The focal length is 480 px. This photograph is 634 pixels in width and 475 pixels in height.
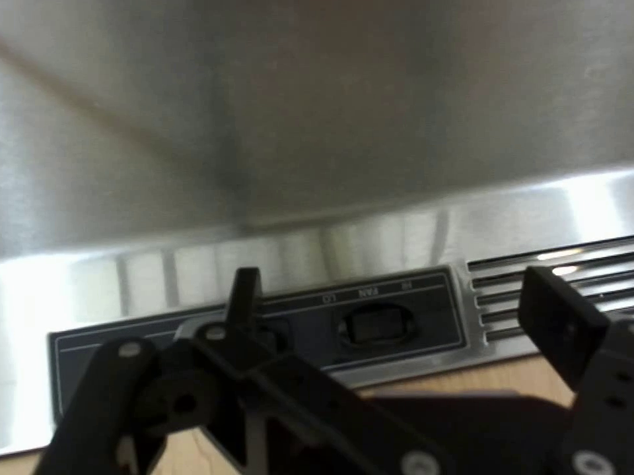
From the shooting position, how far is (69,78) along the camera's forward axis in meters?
0.112

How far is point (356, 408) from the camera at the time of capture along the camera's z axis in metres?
0.084

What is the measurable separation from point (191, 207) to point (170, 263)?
25mm

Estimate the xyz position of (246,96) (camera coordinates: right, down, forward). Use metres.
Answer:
(-0.019, -0.037, 0.126)

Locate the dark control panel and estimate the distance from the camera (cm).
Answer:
(306, 307), 17.6 cm

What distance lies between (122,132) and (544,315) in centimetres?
13.2

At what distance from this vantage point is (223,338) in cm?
11.2

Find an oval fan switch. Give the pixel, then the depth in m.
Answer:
[378,324], 0.175 m

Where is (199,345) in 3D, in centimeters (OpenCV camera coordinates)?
(-2.7, 2.5, 11.0)

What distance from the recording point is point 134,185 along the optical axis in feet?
0.487

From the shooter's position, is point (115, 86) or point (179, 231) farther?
point (179, 231)

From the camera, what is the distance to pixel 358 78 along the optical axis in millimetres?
128

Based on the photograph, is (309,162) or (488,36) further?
(309,162)

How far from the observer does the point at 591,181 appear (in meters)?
0.194

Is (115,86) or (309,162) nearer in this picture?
(115,86)

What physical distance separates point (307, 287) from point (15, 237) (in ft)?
0.330

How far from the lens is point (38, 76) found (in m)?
0.109

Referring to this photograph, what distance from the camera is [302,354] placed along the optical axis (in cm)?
17.3

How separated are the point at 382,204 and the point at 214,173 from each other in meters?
0.066
